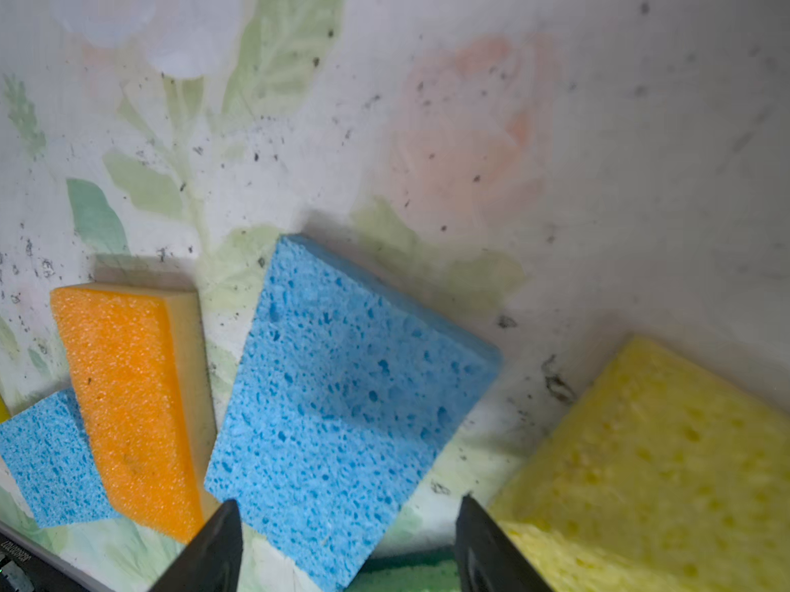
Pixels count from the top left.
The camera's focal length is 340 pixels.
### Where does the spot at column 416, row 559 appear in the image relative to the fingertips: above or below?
Below.

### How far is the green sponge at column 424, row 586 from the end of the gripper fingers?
0.051 m.

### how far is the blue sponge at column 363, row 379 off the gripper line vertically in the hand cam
Up: 0.024 m.

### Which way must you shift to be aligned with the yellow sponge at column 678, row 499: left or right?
Right.

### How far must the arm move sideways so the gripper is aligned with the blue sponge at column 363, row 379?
Right: 0.006 m.

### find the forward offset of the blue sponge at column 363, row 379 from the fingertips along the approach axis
0.027 m.

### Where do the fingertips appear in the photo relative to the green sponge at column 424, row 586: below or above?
Above.

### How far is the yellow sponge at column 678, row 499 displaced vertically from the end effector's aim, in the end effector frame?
Up: 0.018 m.

